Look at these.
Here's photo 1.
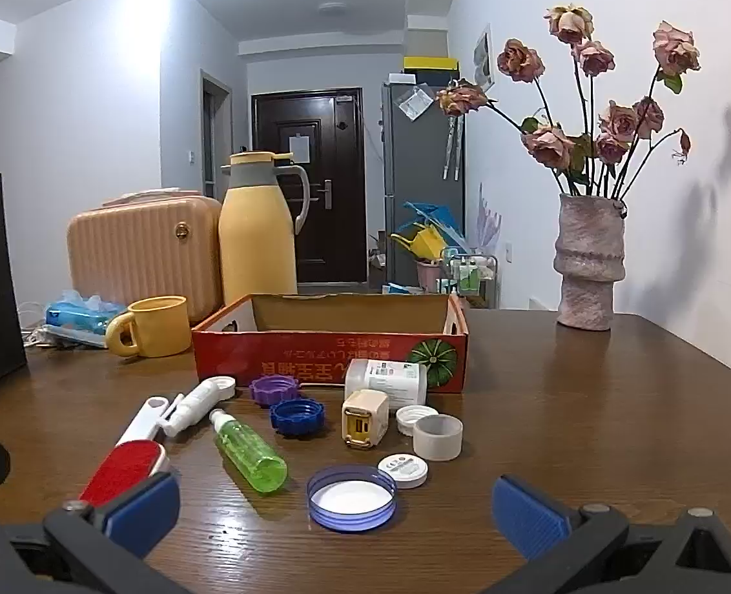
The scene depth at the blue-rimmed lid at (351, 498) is 34 cm.
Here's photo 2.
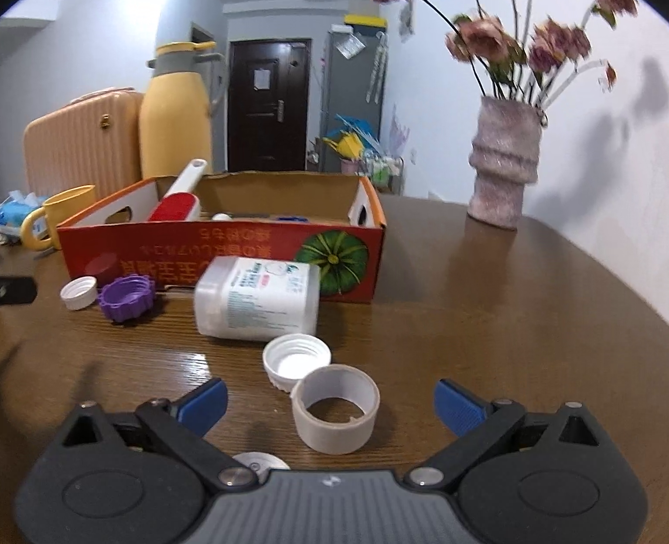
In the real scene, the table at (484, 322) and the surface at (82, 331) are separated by 36 cm, point to point.
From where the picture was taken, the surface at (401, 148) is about 208 cm away.
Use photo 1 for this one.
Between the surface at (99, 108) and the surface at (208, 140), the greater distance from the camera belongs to the surface at (208, 140).
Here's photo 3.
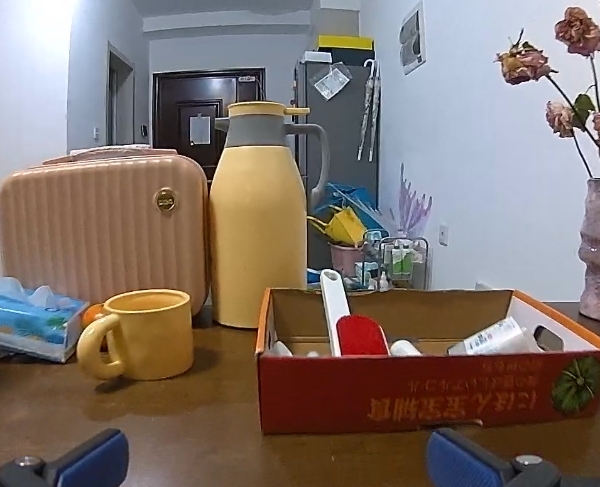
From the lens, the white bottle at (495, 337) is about 41 cm away.
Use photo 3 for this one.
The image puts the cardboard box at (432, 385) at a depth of 35 cm.
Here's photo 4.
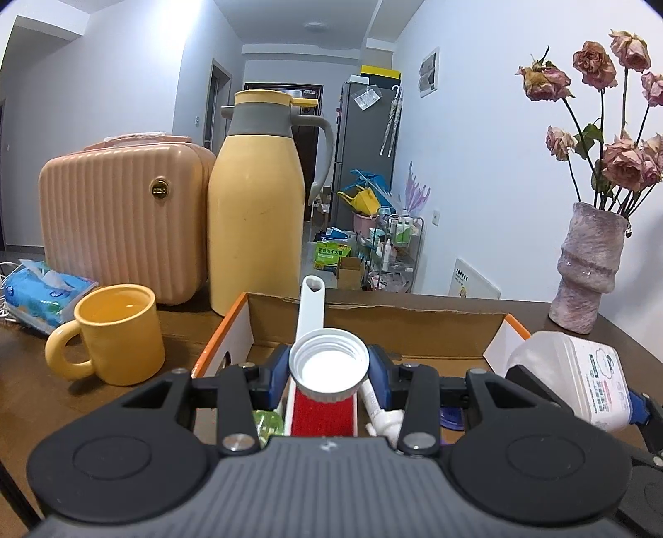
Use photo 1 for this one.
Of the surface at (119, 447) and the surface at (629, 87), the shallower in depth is the surface at (119, 447).
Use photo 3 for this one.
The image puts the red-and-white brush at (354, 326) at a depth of 47 cm.
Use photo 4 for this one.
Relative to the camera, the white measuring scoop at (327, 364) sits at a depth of 15 cm.
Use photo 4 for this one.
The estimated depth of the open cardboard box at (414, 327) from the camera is 36 cm.
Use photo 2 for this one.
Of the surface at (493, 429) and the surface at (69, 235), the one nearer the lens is the surface at (493, 429).
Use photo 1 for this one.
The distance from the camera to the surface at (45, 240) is 296 cm.
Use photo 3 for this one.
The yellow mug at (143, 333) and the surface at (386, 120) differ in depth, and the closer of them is the yellow mug at (143, 333).
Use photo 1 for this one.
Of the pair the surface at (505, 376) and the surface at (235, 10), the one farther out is the surface at (235, 10).
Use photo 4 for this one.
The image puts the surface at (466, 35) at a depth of 123 cm.
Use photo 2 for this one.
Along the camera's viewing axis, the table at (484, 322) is 27 cm out.
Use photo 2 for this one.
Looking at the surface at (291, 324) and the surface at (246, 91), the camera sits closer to the surface at (291, 324).
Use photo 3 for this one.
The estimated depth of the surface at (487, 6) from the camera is 152 cm.
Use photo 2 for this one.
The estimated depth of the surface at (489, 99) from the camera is 47 cm.
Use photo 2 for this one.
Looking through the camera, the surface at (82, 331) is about 21 cm away.
